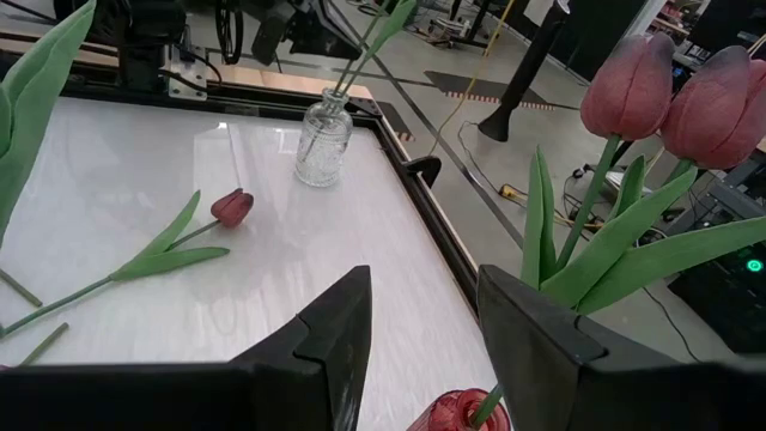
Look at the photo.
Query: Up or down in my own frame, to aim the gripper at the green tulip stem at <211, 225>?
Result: Down
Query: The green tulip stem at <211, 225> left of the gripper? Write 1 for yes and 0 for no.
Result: 1
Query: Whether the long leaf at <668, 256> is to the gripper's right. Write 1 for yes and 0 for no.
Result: 1
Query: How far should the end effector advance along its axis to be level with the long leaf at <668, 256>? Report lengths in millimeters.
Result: About 56 mm
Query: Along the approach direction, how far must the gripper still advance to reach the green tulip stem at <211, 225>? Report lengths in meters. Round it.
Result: About 0.30 m
